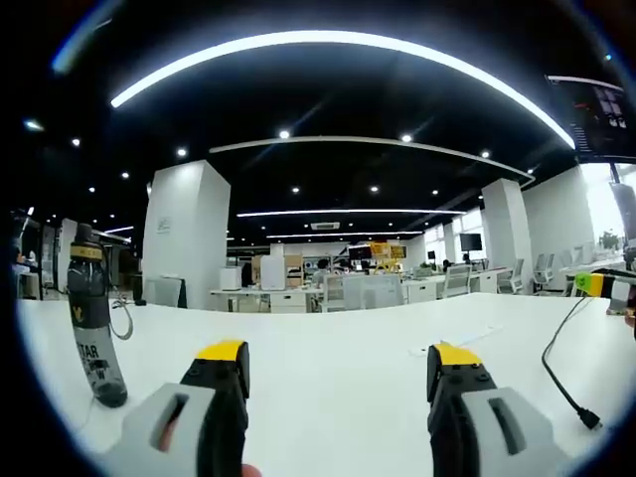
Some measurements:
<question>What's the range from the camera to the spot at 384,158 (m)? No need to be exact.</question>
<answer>About 3.29 meters</answer>
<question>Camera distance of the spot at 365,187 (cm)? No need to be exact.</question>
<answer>About 437 centimeters</answer>
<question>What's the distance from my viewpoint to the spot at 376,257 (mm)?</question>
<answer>About 2670 millimeters</answer>
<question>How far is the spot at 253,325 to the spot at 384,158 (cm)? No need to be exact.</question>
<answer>About 333 centimeters</answer>
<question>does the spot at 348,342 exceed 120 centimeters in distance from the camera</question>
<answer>No</answer>
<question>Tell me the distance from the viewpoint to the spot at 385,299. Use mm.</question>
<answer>About 1472 millimeters</answer>
